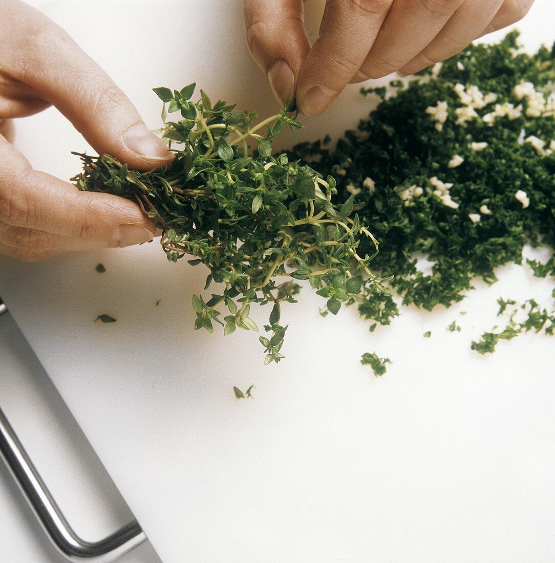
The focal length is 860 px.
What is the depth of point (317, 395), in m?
0.303
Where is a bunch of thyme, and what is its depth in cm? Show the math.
Position in the image: (243, 214)
Opposite edges: (81, 156), (365, 300)
Size in the image = √((365 - 81)² + (300 - 156)²) = 318 px
Real size ≈ 9.5 cm
Depth = focal length × real size / size in the image = 860 × 9.5 / 318 = 25.7 cm
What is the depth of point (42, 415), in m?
0.316
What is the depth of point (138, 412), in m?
0.301
